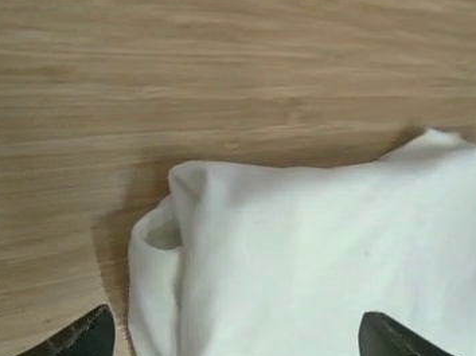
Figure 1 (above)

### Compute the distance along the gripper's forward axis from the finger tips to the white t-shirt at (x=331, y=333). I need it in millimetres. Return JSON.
{"result_mm": 42}

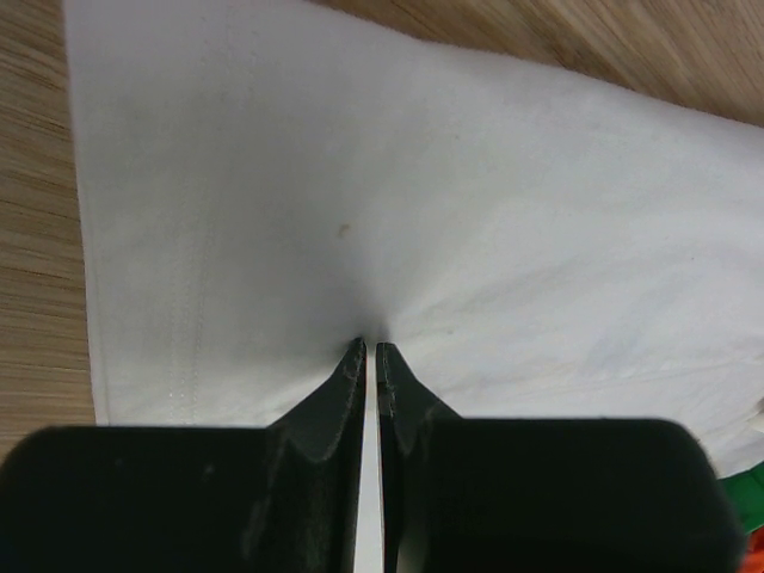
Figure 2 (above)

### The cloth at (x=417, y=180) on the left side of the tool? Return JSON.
{"result": false}

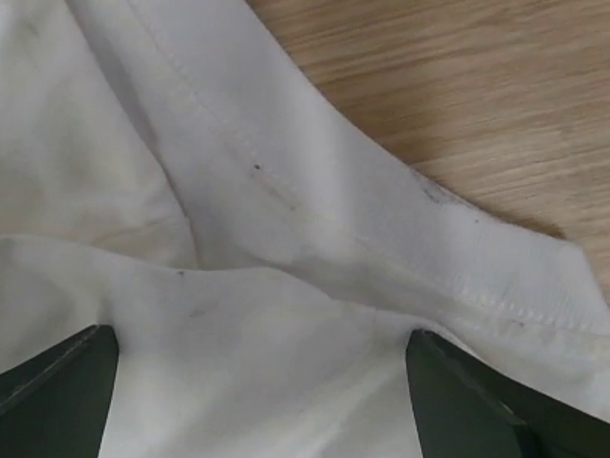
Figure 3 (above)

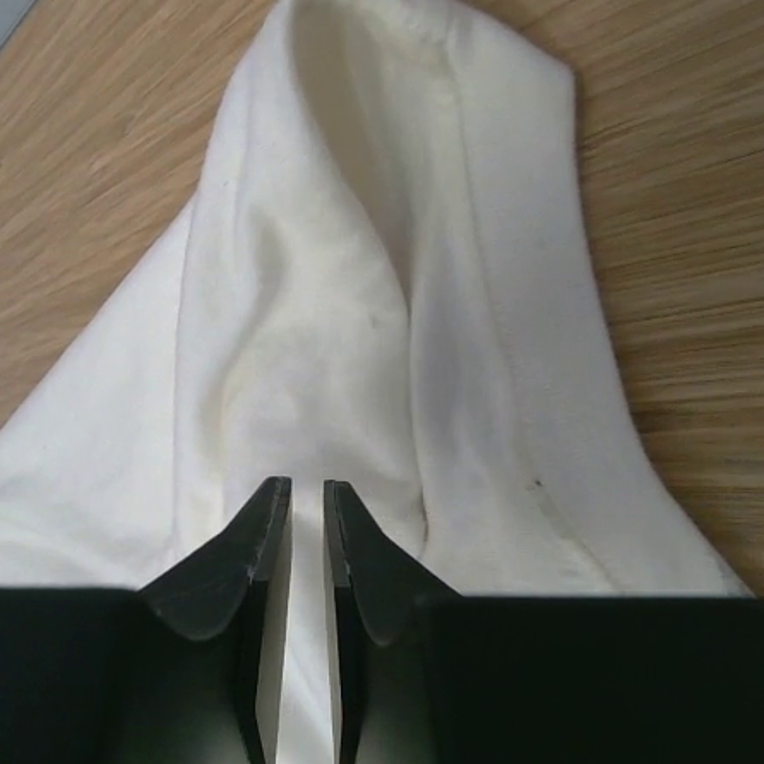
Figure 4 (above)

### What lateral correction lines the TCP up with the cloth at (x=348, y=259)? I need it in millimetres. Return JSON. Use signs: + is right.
{"right_mm": 10}

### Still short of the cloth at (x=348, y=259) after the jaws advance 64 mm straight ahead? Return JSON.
{"result": false}

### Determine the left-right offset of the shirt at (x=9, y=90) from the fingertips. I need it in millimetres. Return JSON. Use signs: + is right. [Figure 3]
{"right_mm": -61}

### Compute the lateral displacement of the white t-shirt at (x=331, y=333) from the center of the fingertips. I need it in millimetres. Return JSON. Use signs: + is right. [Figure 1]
{"right_mm": 39}

